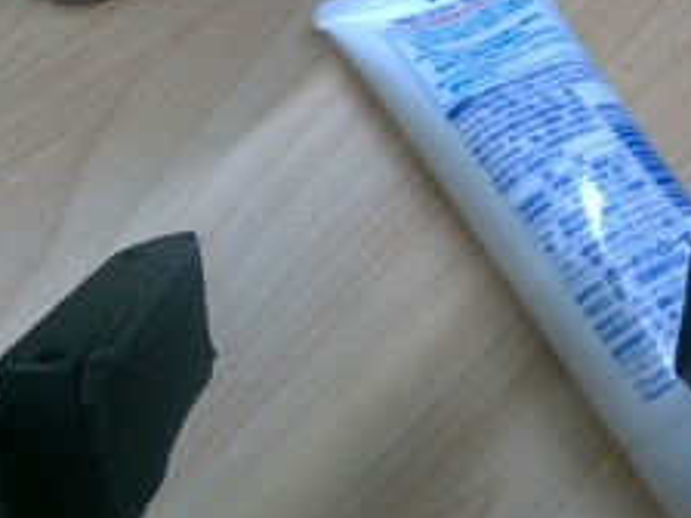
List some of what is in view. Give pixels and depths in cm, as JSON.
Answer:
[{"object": "tube", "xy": [553, 201], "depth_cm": 13.3}]

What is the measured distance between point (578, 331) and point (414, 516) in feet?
0.17

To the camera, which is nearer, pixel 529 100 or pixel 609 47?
pixel 529 100

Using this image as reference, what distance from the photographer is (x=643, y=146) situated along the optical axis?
0.14 meters

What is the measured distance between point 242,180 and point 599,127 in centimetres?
8.5

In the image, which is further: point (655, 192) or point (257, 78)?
point (257, 78)

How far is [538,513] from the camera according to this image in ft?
0.45

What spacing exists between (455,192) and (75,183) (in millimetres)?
93

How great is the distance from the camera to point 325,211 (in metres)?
0.17

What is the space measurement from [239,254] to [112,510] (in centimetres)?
9.4

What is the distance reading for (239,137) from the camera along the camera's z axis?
173 mm

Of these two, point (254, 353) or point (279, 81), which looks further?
point (279, 81)

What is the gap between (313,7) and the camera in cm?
18.6

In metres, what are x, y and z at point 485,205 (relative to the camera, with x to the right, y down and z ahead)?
(0.030, -0.012, 0.143)

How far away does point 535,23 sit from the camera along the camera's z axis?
0.533 ft

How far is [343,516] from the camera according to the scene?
0.459ft

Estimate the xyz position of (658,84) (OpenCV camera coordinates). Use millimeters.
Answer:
(84, -47, 175)

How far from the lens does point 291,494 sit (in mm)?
142
